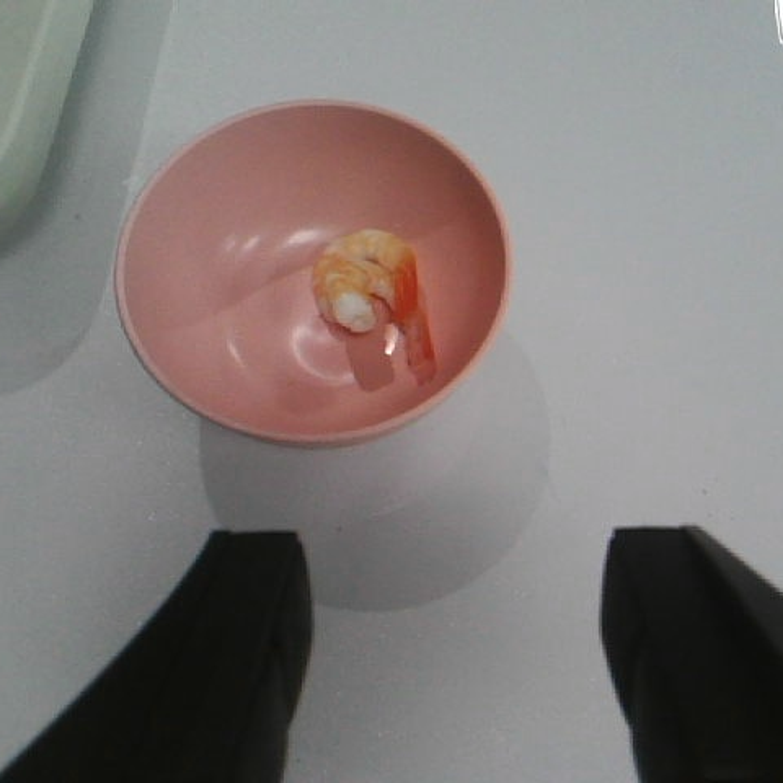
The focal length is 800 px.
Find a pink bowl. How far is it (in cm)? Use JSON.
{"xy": [227, 229], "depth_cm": 31.2}
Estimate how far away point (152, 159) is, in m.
0.360
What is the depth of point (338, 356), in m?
0.313
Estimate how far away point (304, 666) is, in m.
0.114
